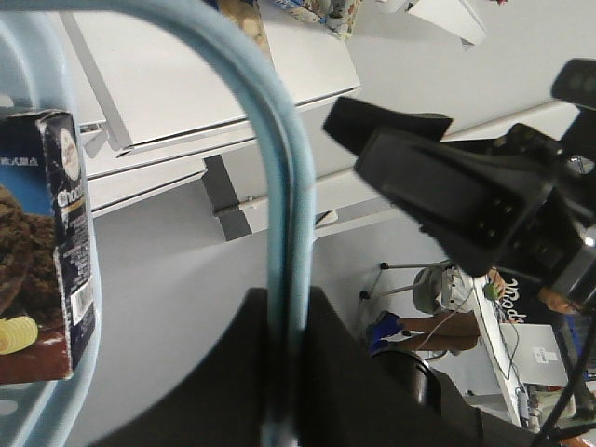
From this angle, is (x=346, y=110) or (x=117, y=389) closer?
(x=346, y=110)

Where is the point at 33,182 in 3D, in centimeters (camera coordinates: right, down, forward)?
(-11.4, -0.9, 20.7)

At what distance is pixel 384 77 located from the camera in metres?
1.208

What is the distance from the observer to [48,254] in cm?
21.8

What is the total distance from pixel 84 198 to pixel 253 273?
1483mm

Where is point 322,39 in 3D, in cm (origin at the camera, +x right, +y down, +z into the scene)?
(8.6, -39.4, 110.5)

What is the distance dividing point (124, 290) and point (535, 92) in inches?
44.69

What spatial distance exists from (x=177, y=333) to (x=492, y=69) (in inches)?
42.92

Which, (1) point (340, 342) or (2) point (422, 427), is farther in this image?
(1) point (340, 342)

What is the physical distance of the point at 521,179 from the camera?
0.202 metres

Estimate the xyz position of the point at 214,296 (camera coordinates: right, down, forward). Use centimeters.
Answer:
(-23.6, 30.6, 149.5)

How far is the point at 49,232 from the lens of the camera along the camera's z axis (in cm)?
21.5

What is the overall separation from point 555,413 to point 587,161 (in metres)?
0.161

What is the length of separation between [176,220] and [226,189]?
0.192m

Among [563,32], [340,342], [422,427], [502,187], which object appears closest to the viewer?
[422,427]

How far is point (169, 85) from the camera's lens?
54.4 centimetres

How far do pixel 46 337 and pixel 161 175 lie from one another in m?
0.977

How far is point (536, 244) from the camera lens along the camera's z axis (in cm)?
22.0

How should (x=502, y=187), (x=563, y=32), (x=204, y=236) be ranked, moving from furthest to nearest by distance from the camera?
(x=204, y=236), (x=563, y=32), (x=502, y=187)

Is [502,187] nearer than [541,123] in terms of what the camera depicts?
Yes

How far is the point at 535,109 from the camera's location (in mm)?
1096

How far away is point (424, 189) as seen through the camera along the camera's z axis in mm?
210

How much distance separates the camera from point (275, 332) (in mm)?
91
